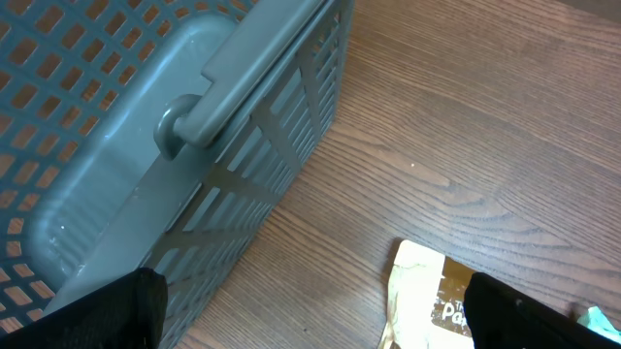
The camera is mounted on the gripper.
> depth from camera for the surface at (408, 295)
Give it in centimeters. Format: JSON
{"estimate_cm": 29.6}
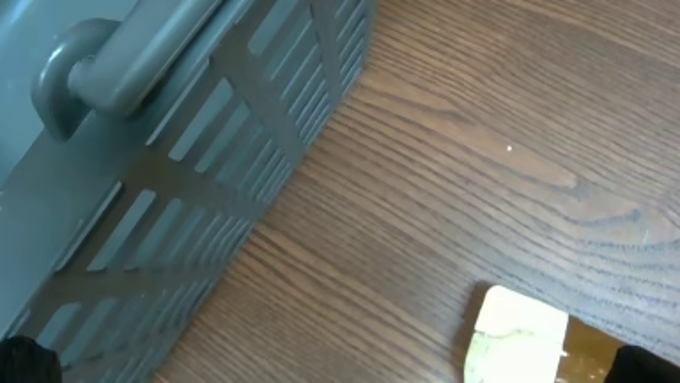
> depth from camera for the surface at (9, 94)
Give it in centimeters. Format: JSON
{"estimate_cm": 37.6}
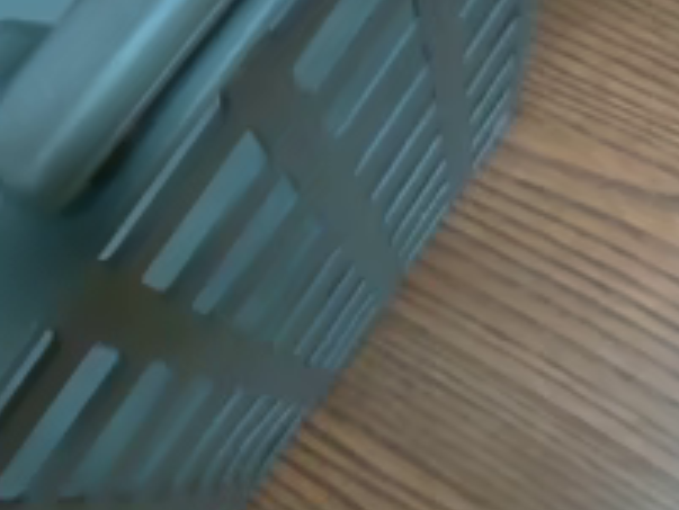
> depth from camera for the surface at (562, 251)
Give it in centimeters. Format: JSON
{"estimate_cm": 36.0}
